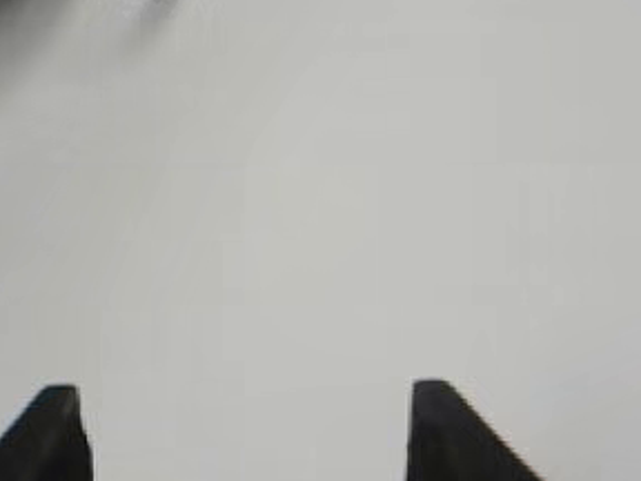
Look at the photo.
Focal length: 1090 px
How far from pixel x=152, y=197 is pixel x=593, y=399 in centimeters? Reply in plain English.
Answer: roughly 16.9 cm
how far away is pixel x=495, y=448 from the camera in this shot
[centimeters] Reply in plain English.
Answer: 10.2 cm from the camera.
Roughly how far is pixel x=323, y=297 from pixel x=557, y=130 in the actual scene in centimeters? Reply in plain English.
Answer: Roughly 11.5 cm.
Pixel x=557, y=130 nearer to the lens than pixel x=593, y=399?
Answer: no
Depth reading at pixel x=323, y=297 in centimeters? Reply in plain English.
Answer: 37.8 cm.
Distance between pixel x=495, y=448 and pixel x=363, y=248 please
[centimeters] Reply in plain English.
Answer: Close to 28.8 cm.
